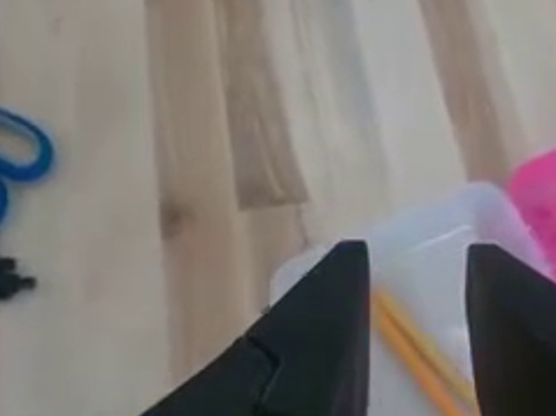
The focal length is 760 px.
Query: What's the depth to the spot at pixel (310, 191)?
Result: 43 centimetres
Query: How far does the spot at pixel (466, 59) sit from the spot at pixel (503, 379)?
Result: 40 centimetres
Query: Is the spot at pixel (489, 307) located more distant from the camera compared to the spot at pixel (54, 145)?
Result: No
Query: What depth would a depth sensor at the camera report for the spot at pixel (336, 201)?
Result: 43 centimetres
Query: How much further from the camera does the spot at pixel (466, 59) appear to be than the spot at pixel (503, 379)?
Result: 37 centimetres
